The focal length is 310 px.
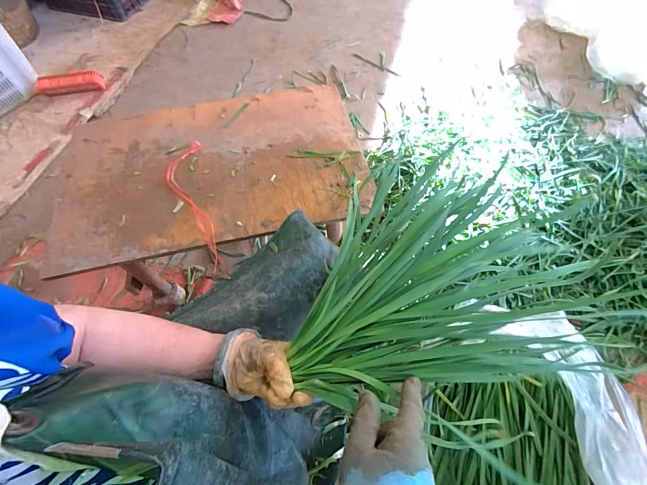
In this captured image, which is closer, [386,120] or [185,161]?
[185,161]

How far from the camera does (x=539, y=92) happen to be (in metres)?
1.28

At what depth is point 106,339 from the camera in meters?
0.34

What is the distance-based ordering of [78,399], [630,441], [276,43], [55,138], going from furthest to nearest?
[276,43]
[55,138]
[630,441]
[78,399]

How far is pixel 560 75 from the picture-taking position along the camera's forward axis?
1.33 metres

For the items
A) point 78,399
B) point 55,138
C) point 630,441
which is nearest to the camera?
point 78,399

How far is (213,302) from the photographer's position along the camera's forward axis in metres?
0.45

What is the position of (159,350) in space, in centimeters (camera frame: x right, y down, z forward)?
(-18.8, 12.4, 35.5)

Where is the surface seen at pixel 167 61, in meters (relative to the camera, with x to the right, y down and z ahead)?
(-0.696, -0.810, 1.378)

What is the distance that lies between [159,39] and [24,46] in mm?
635

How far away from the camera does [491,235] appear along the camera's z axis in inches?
35.10

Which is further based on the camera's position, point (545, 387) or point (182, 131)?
point (182, 131)

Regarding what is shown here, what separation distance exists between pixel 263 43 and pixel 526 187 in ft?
4.16

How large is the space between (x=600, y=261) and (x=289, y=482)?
955 mm

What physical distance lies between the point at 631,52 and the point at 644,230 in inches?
41.18

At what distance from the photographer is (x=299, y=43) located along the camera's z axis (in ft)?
4.69

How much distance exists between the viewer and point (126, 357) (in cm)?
34.1

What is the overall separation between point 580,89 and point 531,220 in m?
0.80

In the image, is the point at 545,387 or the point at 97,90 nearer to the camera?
the point at 545,387

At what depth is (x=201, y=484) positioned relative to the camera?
236 mm

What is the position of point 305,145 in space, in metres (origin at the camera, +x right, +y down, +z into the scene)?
(-0.039, -0.212, 0.673)

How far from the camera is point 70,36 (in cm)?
148.8

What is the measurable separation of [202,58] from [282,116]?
94.3 cm
